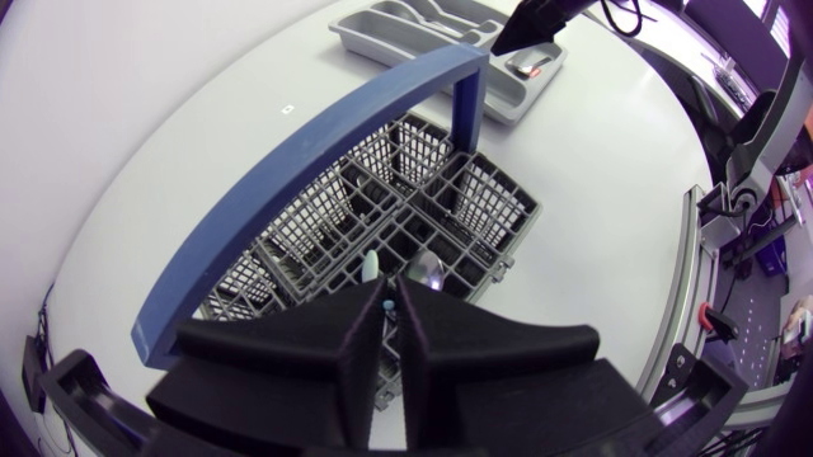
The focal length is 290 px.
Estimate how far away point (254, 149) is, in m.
0.374
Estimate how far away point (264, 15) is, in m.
0.497
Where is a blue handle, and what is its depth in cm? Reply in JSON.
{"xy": [258, 197], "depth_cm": 8.0}
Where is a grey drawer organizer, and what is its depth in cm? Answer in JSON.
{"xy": [396, 29], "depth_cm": 43.9}
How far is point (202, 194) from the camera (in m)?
0.344
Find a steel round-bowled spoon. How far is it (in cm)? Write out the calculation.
Pixel: (424, 268)
Edge pixels: (411, 260), (442, 274)
Size in the image = √((442 - 411)² + (274 - 260)²) = 34 px
Physical size ≈ 1.9 cm
Distance = focal length · physical size / size in the image = 290 · 1.9 / 34 = 16.2 cm
